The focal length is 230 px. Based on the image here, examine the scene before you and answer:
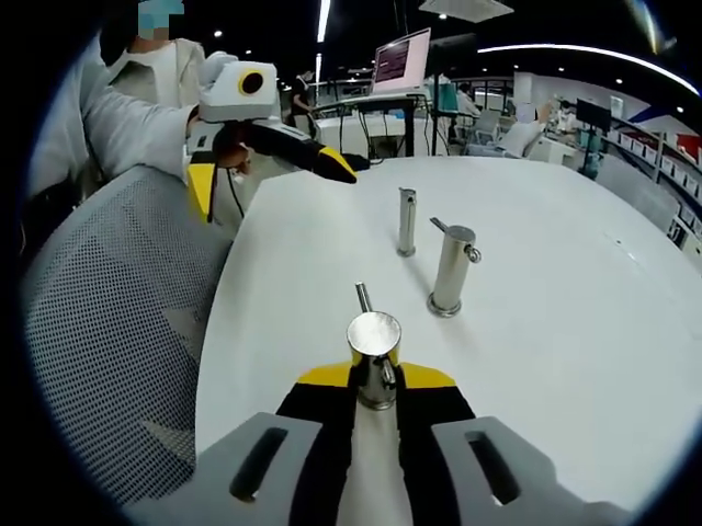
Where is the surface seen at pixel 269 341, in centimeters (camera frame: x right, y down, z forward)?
(-6.8, 5.5, 15.0)

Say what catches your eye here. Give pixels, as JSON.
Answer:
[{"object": "monitor", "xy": [400, 60]}]

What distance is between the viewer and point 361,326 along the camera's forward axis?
8.4 centimetres

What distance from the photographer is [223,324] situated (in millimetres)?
162

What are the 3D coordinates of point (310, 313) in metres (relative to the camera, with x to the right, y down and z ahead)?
(-0.041, 0.037, 0.171)

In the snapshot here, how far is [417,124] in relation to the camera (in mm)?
1777

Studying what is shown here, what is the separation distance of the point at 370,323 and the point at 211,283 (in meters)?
0.211

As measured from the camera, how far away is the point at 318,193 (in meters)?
0.371

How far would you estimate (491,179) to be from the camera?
416mm

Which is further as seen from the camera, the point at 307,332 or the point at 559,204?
the point at 559,204

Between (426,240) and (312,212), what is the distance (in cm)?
16.3

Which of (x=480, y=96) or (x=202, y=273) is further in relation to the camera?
(x=480, y=96)

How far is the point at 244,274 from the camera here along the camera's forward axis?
21.2 cm

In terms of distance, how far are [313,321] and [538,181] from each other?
0.606 metres

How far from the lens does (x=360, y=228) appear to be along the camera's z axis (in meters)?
0.267

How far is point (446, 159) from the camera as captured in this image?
53.8cm

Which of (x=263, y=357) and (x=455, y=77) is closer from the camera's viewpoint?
(x=263, y=357)

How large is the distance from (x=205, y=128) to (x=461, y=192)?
0.366 meters
